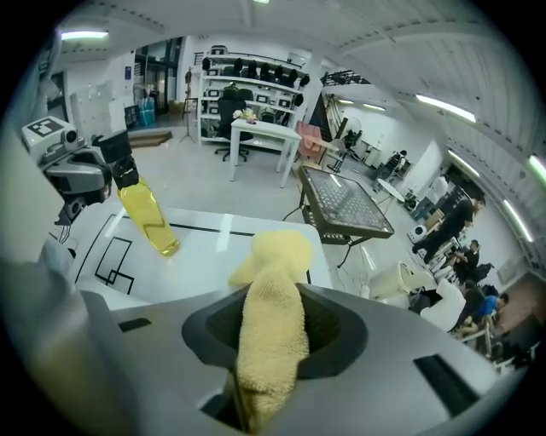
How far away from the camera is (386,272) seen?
978mm

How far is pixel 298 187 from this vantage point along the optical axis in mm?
2079

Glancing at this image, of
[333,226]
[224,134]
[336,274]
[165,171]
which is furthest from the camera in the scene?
[224,134]

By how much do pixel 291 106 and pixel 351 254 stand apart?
296.0 centimetres

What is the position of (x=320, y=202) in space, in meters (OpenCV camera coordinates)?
(0.244, -0.099, 0.693)

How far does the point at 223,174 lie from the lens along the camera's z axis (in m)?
1.827

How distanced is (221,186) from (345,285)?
1883 millimetres

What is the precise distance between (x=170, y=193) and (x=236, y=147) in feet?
3.396

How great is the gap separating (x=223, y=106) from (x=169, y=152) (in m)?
1.453

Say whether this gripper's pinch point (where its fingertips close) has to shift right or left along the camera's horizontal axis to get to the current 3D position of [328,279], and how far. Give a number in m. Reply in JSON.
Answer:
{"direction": "right", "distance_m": 0.118}

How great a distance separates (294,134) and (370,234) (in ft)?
4.790

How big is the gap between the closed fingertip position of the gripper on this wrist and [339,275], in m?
1.345

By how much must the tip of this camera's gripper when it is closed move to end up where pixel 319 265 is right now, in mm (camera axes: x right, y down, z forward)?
(102, 48, 162)

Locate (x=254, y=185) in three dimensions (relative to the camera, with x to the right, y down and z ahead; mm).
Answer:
(-321, -510, 1831)

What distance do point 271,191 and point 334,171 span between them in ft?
7.453

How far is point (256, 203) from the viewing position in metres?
1.591

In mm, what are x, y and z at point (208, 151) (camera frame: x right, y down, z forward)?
(-1398, -1420, 2282)

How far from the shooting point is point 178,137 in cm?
254.8

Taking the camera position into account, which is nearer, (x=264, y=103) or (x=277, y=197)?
(x=277, y=197)

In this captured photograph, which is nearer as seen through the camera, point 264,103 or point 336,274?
point 336,274

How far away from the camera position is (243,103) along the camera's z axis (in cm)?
180.6

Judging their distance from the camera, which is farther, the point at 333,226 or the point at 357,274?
the point at 357,274

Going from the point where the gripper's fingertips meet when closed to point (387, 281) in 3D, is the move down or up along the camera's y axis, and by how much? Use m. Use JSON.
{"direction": "down", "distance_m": 0.513}

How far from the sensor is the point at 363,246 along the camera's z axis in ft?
5.029

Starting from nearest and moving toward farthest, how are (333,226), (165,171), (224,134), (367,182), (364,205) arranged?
1. (333,226)
2. (364,205)
3. (165,171)
4. (224,134)
5. (367,182)

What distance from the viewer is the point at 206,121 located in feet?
6.997

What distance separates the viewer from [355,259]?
53.24 inches
